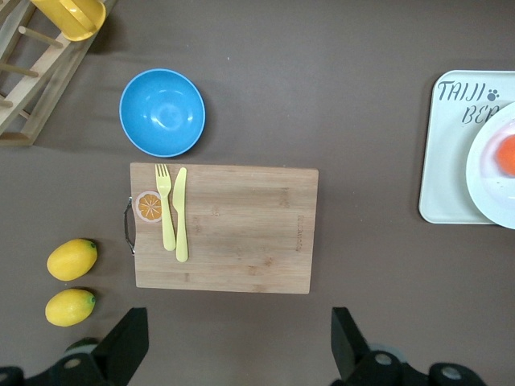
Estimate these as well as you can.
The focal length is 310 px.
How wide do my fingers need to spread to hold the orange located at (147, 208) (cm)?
around 5 cm
